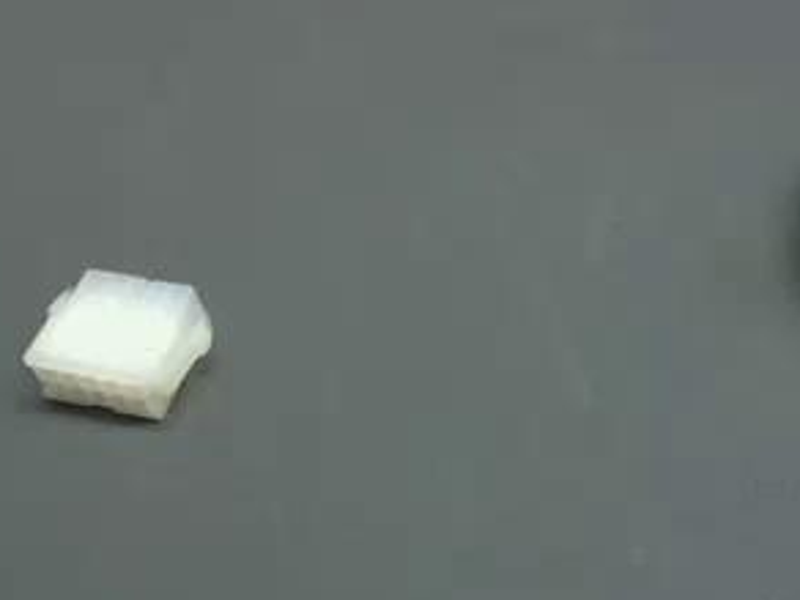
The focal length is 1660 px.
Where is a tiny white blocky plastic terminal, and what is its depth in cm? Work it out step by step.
Position in the image: (119, 346)
Endpoints: (43, 328), (202, 358)
Span in pixels = √((202 - 43)² + (358 - 328)²) = 162 px
Physical span ≈ 2.8 cm
Depth = focal length × physical span / span in pixels = 1660 × 2.8 / 162 = 28.7 cm
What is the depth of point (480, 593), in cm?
27.3
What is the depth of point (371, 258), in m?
0.322
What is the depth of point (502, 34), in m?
0.358
